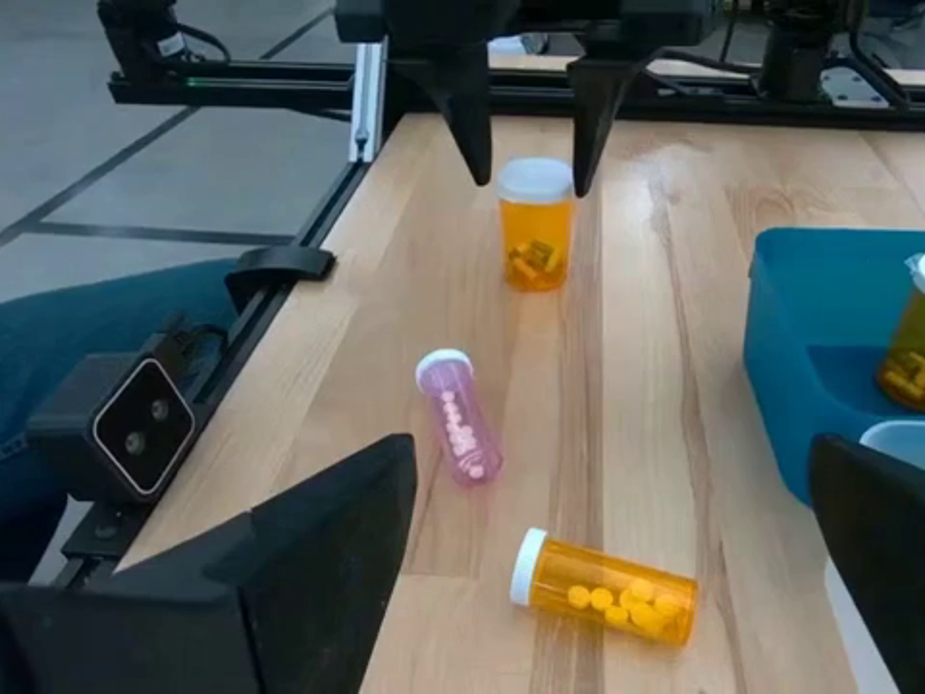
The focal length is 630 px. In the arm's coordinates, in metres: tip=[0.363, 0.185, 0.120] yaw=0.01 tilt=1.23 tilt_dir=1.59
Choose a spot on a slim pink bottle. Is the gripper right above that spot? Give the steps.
Slim pink bottle: at (455, 417)
Spot straight below the gripper: below the image
Error right in the image ≈ -0.055 m
Error up in the image ≈ 0.119 m
Image right, in the arm's axes = (cos(yaw), sin(yaw)) = (cos(0.01), sin(0.01)) = (1.000, 0.010)
Image up, in the arm's axes = (-sin(yaw), cos(yaw)) = (-0.010, 1.000)
Move = error right × image right + error up × image up = -0.055 × (1.000, 0.010) + 0.119 × (-0.010, 1.000) = (-0.056, 0.118) m
Goal = tip + move = (0.363, 0.185) + (-0.056, 0.118) = (0.307, 0.303) m
Distance to move = √((-0.056)² + 0.118²) = 0.131 m
Lined up (within 0.02 m)? 0.131 ≥ 0.02, so no
